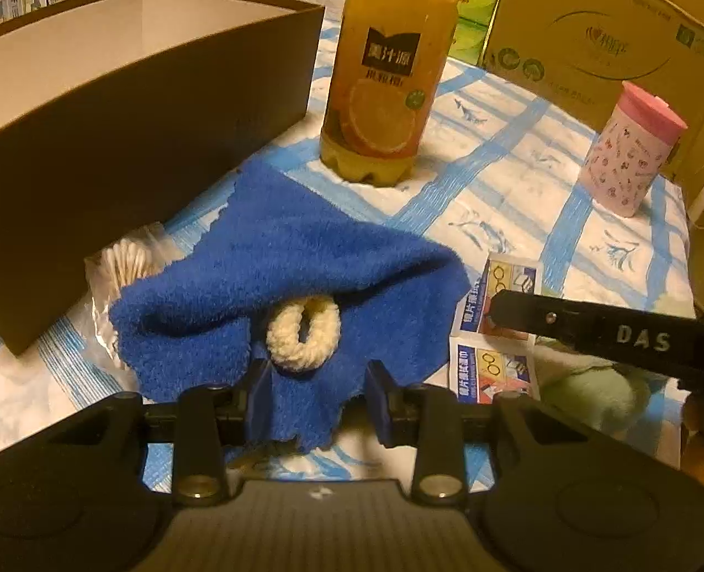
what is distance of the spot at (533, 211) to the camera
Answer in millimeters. About 363 millimeters
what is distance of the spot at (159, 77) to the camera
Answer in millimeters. About 184 millimeters
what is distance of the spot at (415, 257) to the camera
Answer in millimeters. About 243 millimeters
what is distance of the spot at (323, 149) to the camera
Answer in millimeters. About 343 millimeters
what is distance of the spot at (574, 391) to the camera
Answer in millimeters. About 189 millimeters
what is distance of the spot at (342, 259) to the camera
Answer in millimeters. About 231 millimeters
